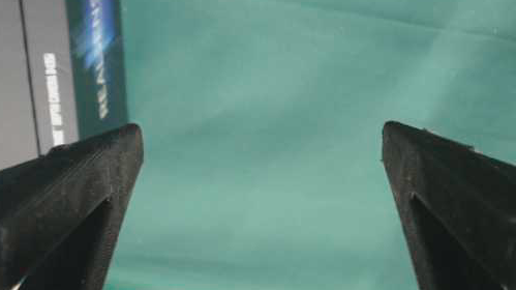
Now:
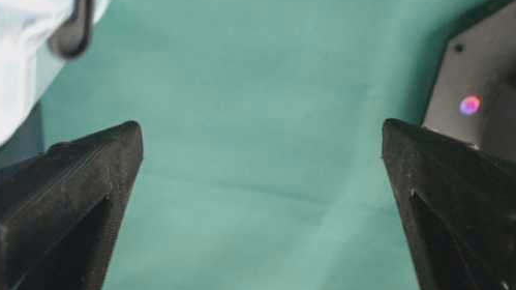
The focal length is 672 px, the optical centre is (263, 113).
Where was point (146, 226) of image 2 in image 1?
[231, 56]
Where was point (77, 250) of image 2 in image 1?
on the gripper
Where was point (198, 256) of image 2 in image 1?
[288, 93]
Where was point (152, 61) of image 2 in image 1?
out of view
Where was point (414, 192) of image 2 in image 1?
on the gripper
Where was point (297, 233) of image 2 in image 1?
[401, 64]
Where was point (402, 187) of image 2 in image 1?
on the gripper
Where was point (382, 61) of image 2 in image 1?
out of view
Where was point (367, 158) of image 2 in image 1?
out of view
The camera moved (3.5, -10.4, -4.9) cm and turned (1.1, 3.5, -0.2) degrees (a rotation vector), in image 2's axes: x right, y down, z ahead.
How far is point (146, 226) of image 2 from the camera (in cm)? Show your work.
Same point in image 1: (231, 56)
Lens distortion: small
Without the rotation = (231, 56) rotated by (-1.1, -3.5, 0.2) degrees = (190, 69)
Disparity in y = 69 − 226 = -157 px
Pixels from centre = 69 − 113 = -44 px
Depth = (focal length × move down − pixels from centre × move ahead) ÷ disparity = (672 × (-10.4) − (-44) × (-4.9)) ÷ (-157) = (-6988.8 − 215.6) ÷ (-157) = -7204.4 ÷ (-157) = 45.9 cm
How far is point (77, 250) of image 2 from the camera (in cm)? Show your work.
Same point in image 1: it moves with the camera, so can't triangulate
Depth by eye ≈ 13.1 cm
